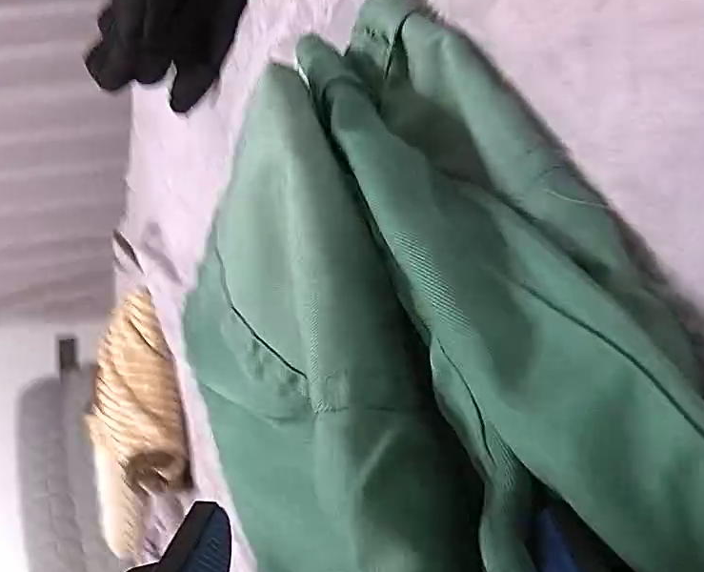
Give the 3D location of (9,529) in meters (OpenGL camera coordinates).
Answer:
(-1.131, -0.750, -1.555)

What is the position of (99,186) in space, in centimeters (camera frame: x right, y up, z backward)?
(-84.3, 35.2, -183.3)

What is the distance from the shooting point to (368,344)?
130 millimetres

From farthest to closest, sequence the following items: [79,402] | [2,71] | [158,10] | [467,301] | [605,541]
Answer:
[79,402] > [2,71] > [158,10] > [467,301] > [605,541]

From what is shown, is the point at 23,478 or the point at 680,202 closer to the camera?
the point at 680,202

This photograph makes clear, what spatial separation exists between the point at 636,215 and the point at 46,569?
5.902 feet

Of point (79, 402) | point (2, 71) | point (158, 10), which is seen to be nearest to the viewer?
point (158, 10)

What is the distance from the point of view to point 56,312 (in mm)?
2182

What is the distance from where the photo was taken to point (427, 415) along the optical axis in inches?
5.00

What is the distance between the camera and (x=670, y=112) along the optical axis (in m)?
0.091

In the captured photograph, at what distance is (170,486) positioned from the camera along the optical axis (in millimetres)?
978

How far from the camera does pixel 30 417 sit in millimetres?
1746

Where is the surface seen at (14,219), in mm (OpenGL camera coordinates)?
(-1146, 258, -1767)

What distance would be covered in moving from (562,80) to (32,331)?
2.435 metres

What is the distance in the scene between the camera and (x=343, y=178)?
0.475 feet

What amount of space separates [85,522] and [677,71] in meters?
1.781

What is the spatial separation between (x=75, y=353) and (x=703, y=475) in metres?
2.360

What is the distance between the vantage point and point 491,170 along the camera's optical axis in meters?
0.133

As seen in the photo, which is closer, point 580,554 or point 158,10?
point 580,554

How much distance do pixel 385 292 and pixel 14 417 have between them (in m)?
2.138

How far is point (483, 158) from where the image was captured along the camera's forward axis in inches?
5.32

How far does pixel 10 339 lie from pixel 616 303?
244.1 cm

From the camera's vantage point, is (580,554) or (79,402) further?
(79,402)
